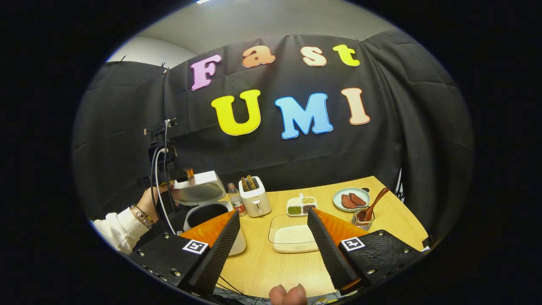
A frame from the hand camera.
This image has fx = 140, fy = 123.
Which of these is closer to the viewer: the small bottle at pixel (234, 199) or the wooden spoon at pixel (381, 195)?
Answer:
the wooden spoon
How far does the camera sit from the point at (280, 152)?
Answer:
about 89.1 cm
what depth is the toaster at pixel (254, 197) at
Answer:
about 59.5 cm
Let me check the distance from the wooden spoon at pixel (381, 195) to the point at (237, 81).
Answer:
about 103.4 cm
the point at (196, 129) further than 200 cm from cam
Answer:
no
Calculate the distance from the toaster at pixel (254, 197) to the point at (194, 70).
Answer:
about 107.8 cm
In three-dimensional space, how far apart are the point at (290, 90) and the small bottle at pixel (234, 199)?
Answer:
about 79.1 cm
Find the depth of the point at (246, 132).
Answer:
about 84.7 cm
